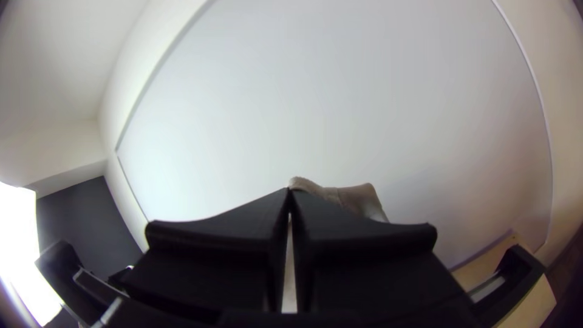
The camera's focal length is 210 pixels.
What is the depth value of pixel (407, 191)?
a. 26 cm
b. 48 cm
b. 48 cm

What is the depth value of pixel (178, 71)?
a. 66 cm
b. 34 cm
a. 66 cm

What is the depth value of pixel (143, 157)?
a. 135 cm
b. 86 cm
c. 55 cm
d. 211 cm
b. 86 cm

What is the depth value of pixel (225, 183)?
a. 37 cm
b. 20 cm
c. 124 cm
d. 67 cm
d. 67 cm

